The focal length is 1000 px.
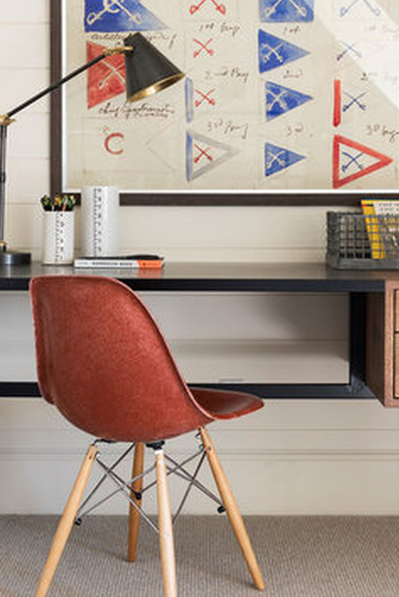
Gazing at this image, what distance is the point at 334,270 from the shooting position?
2.53m

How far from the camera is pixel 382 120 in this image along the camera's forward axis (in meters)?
2.82

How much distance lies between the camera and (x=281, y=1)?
9.13 ft

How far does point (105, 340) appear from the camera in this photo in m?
2.08

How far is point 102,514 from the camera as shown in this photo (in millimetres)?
2940

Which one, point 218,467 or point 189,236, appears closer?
point 218,467

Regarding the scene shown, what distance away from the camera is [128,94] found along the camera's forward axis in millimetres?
2581

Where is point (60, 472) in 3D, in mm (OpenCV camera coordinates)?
(-399, 493, 2941)

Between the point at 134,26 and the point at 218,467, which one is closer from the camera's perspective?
the point at 218,467

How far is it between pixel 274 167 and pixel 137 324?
955 mm

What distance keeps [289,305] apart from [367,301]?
29cm

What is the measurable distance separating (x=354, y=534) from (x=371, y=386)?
457 millimetres

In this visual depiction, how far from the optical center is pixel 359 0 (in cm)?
278

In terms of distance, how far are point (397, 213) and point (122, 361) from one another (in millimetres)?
894

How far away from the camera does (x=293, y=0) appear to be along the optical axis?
9.14 feet

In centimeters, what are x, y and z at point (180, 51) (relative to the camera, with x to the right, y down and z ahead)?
(-6, -71, 281)

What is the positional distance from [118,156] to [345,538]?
3.99 ft

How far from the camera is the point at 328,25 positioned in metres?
2.80

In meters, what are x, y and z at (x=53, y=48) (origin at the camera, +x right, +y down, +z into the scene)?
(-0.42, -0.71, 2.80)

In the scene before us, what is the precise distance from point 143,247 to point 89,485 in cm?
69

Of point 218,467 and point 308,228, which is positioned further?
point 308,228
